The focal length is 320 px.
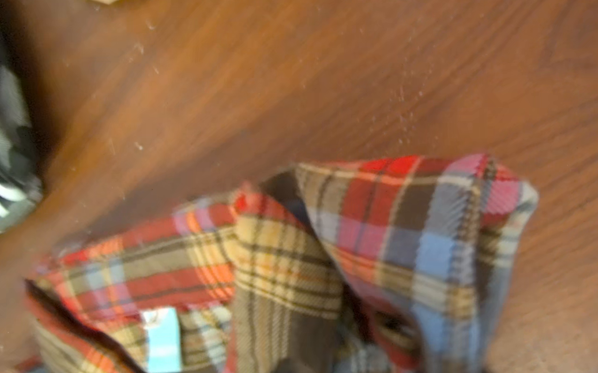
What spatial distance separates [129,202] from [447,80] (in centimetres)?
20.6

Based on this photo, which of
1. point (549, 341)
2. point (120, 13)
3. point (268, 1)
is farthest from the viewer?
point (120, 13)

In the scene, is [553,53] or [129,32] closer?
[553,53]

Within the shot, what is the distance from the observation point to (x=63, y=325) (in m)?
0.21

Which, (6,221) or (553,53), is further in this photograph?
(6,221)

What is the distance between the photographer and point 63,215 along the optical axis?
0.25 meters

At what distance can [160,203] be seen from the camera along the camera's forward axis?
0.22m

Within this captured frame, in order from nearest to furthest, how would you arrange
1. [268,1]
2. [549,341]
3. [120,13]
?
1. [549,341]
2. [268,1]
3. [120,13]

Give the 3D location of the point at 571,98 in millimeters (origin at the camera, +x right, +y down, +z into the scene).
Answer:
(130, -40, 131)

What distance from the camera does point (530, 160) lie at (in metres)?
0.14

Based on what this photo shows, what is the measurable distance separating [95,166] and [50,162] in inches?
1.64

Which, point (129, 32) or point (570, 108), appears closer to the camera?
point (570, 108)

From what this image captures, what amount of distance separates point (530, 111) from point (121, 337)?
24.7 cm

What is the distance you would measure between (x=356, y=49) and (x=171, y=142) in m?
0.13

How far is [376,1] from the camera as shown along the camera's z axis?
0.17 m

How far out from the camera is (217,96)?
21.0 cm

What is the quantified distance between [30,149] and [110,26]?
93mm

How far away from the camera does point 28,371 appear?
0.23 m

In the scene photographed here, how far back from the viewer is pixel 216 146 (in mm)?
206

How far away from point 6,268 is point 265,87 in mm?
220

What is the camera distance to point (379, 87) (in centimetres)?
16.8

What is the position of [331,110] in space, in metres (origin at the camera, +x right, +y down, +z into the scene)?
(0.020, -0.040, 0.178)

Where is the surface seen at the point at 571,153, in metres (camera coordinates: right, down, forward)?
(0.128, -0.015, 0.129)
